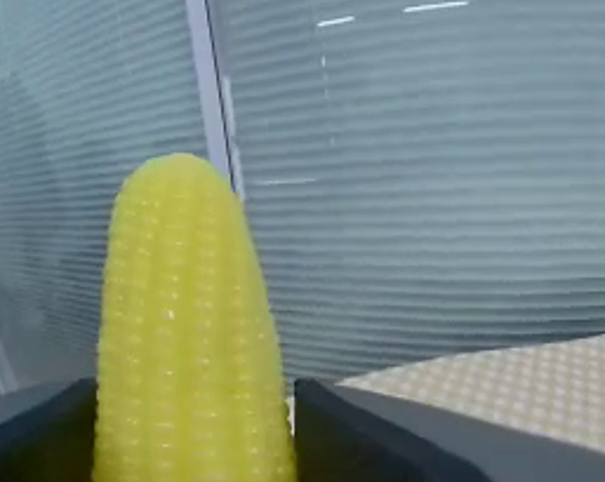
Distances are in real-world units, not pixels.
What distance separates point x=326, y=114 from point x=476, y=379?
Around 38.6 centimetres, point to point.
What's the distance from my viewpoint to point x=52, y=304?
Somewhere near 78.4 centimetres.
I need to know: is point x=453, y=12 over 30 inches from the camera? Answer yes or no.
No
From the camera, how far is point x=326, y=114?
Depth: 49.9 centimetres.
